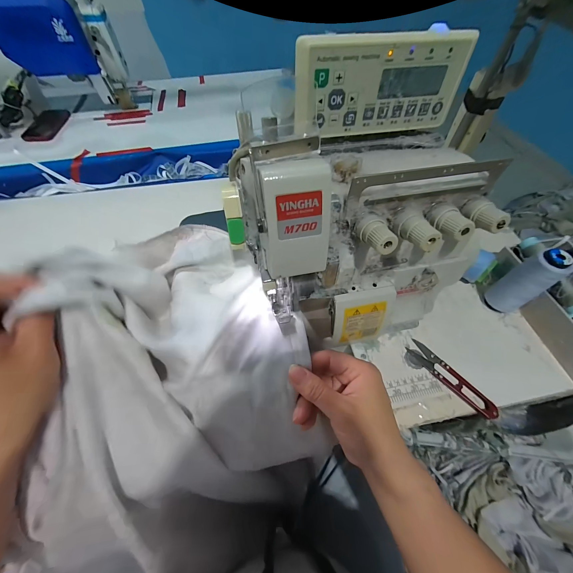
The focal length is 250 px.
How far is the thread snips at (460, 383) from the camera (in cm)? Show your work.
Endpoints: (406, 346), (493, 419)
Physical span ≈ 14.8 cm
Span in the image = √((493 − 406)² + (419 − 346)²) = 114 px
Depth = focal length × physical span / span in the image = 250 × 14.8 / 114 = 32.5 cm
